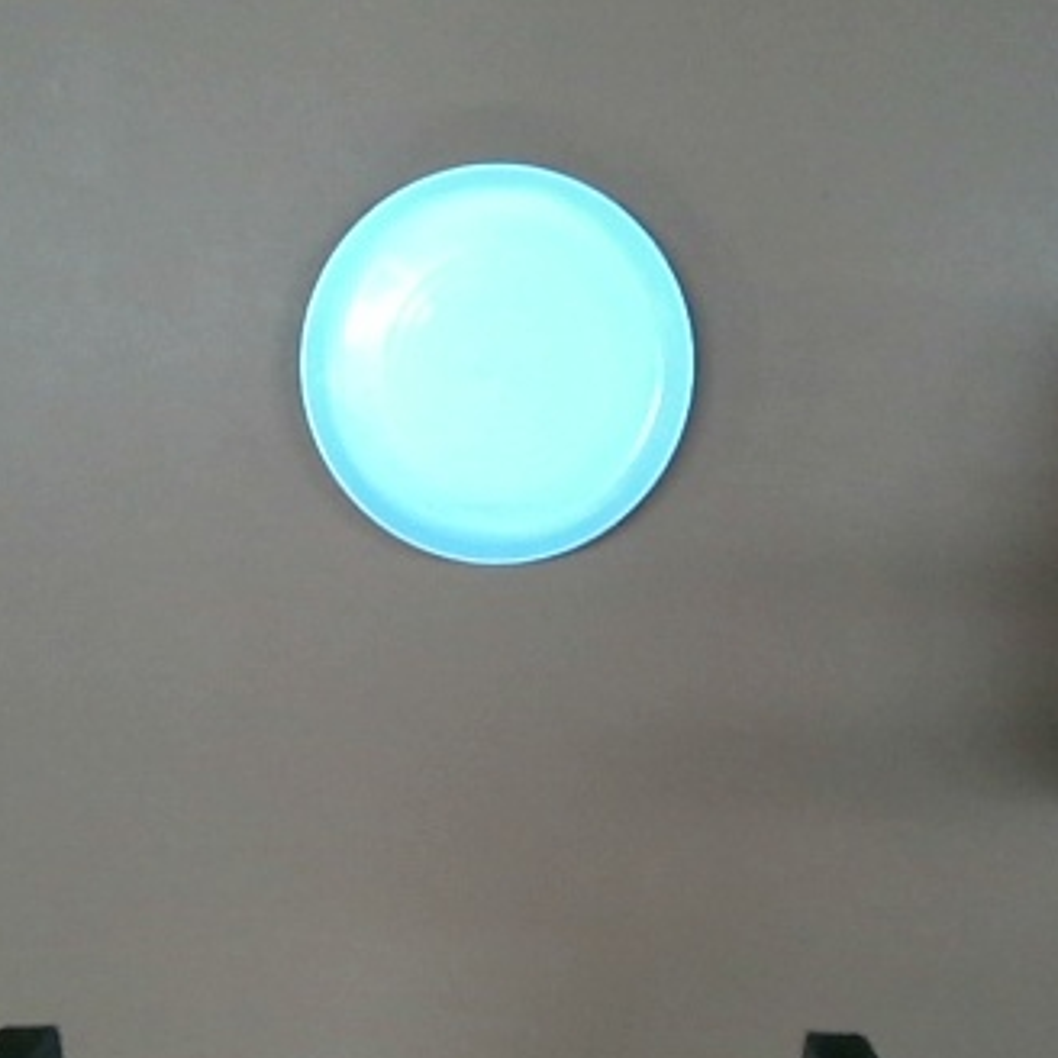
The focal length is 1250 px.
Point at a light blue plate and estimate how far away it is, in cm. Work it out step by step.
Location: (495, 343)
Edges: (496, 166), (496, 562)
Size in the image = 562 - 166 = 396 px
Physical size ≈ 18.4 cm
Depth = focal length * physical size / size in the image = 1250 * 18.4 / 396 = 58.1 cm
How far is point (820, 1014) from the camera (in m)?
0.663
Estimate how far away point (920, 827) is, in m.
0.643
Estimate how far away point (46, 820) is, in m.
0.656
